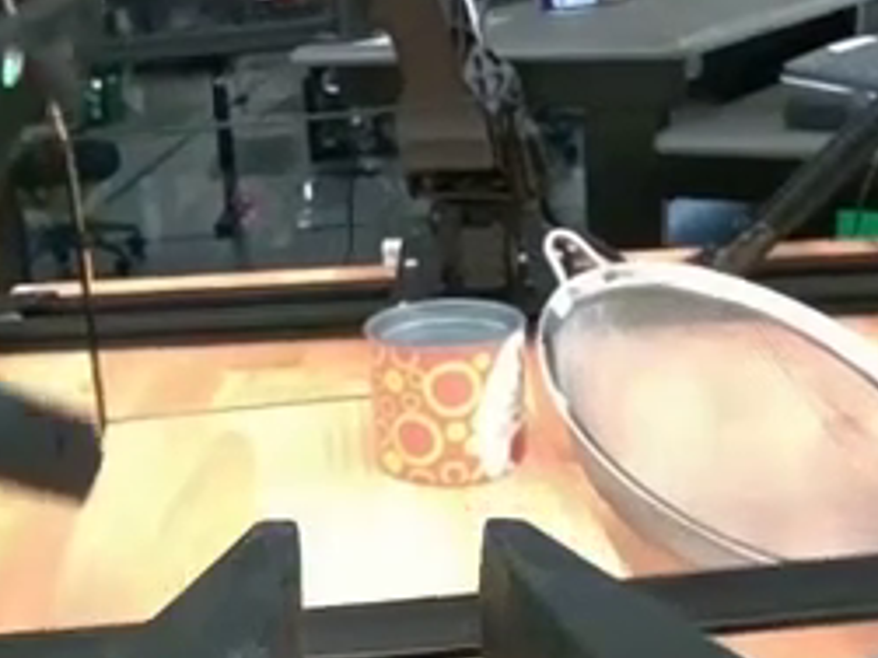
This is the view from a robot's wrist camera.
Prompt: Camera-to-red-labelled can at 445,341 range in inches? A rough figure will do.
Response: 18

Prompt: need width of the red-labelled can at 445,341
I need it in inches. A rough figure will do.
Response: 2

